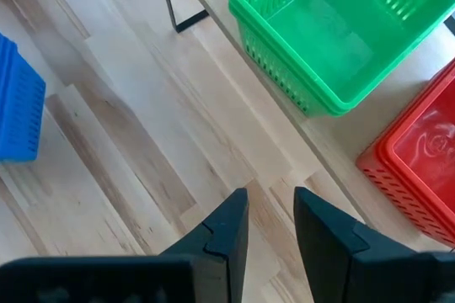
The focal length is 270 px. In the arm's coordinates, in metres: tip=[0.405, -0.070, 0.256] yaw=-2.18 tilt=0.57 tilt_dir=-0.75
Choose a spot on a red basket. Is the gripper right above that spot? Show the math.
Red basket: at (445, 161)
Going straight down, the gripper lands at: (238, 206)
Error right in the image ≈ 0.177 m
Error up in the image ≈ 0.038 m
Image right, in the arm's axes = (cos(yaw), sin(yaw)) = (cos(-2.18), sin(-2.18)) = (-0.572, -0.820)
Image up, in the arm's axes = (-sin(yaw), cos(yaw)) = (0.820, -0.572)
Move = error right · image right + error up · image up = 0.177 · (-0.572, -0.820) + 0.038 · (0.820, -0.572) = (-0.070, -0.167) m
Goal = tip + move = (0.405, -0.070) + (-0.070, -0.167) = (0.335, -0.237) m
Length of the move = √((-0.070)² + (-0.167)²) = 0.181 m
Lined up (within 0.02 m)? 0.181 ≥ 0.02, so no
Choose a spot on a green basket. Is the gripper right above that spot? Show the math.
Green basket: at (336, 50)
Going straight down, the gripper lands at: (238, 206)
Error right in the image ≈ 0.084 m
Error up in the image ≈ 0.142 m
Image right, in the arm's axes = (cos(yaw), sin(yaw)) = (cos(-2.18), sin(-2.18)) = (-0.572, -0.820)
Image up, in the arm's axes = (-sin(yaw), cos(yaw)) = (0.820, -0.572)
Move = error right · image right + error up · image up = 0.084 · (-0.572, -0.820) + 0.142 · (0.820, -0.572) = (0.068, -0.150) m
Goal = tip + move = (0.405, -0.070) + (0.068, -0.150) = (0.473, -0.220) m
Length of the move = √(0.068² + (-0.150)²) = 0.165 m
Lined up (within 0.02 m)? 0.165 ≥ 0.02, so no
